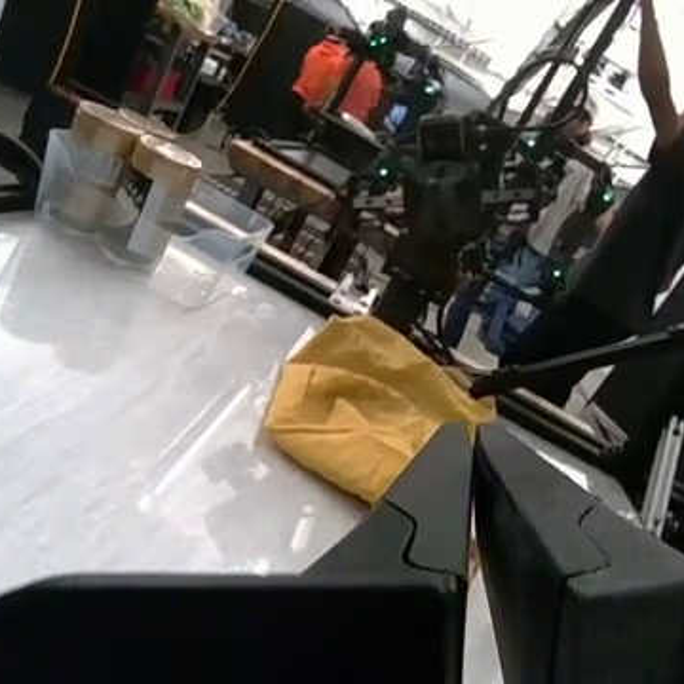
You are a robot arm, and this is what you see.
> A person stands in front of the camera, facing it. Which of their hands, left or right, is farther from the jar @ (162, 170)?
Left.
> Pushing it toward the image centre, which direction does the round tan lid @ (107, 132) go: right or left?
Right.
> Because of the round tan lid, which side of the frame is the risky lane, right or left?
Left.
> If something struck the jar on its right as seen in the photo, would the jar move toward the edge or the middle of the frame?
The edge.
